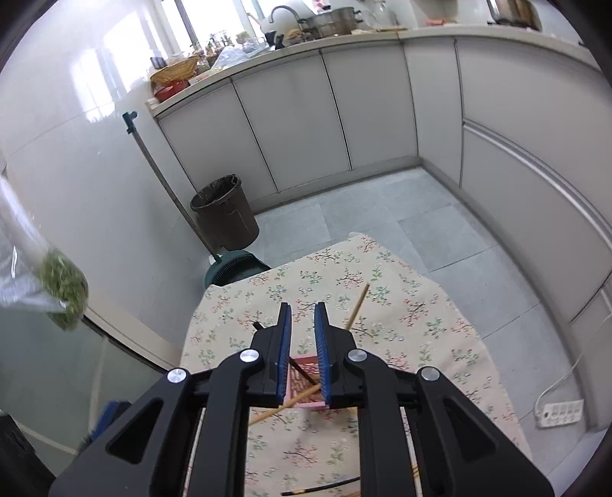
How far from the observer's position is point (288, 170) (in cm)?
114.1

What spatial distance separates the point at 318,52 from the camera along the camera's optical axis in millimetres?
738

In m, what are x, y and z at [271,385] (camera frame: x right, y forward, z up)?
(-0.010, 0.069, -0.044)

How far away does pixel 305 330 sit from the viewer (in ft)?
1.43

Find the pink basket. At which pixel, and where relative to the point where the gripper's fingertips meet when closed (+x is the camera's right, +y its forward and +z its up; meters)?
(304,384), offset (0.003, 0.175, -0.155)

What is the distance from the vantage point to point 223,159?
1.04 meters

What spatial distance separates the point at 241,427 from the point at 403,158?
1.37 m

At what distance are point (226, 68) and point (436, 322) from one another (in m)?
1.13

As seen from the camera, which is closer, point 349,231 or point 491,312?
point 491,312

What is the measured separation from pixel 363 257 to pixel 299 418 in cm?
35.8

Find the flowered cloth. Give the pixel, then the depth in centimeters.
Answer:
(421, 337), 36.1 centimeters

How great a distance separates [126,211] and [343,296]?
70.7cm

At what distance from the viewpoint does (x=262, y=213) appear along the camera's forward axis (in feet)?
4.26

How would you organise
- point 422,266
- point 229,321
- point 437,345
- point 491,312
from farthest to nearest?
point 422,266, point 491,312, point 229,321, point 437,345

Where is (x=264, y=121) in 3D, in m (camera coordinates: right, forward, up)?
(-0.169, 0.947, 0.600)

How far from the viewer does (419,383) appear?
63 millimetres

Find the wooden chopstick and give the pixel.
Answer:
[285, 405]

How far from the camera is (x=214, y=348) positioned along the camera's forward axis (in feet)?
1.52

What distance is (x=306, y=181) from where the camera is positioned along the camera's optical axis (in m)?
1.20

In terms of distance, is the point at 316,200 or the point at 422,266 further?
the point at 316,200
